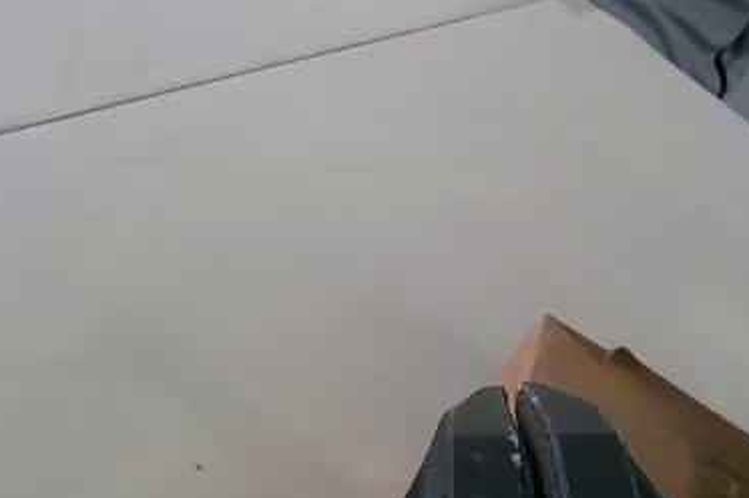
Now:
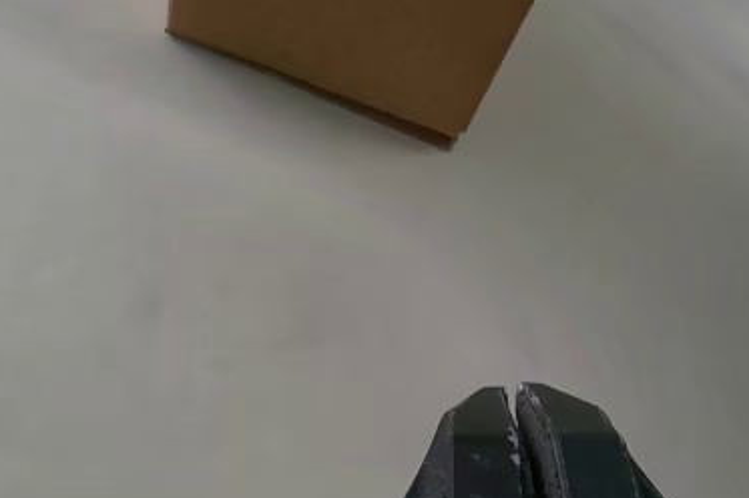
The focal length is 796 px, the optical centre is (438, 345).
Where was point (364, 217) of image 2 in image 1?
out of view
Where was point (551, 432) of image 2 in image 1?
on the gripper
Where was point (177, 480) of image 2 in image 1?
out of view
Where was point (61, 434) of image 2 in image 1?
out of view
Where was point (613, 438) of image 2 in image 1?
on the gripper
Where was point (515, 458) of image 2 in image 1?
on the gripper
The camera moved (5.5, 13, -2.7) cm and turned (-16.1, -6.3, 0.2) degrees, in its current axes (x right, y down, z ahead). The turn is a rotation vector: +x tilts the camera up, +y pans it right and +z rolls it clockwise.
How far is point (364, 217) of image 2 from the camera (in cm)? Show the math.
Same point in image 1: out of view, so can't triangulate
Estimated depth ≈ 16.5 cm
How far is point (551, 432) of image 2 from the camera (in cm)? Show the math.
Same point in image 1: it moves with the camera, so can't triangulate
Estimated depth ≈ 7.6 cm
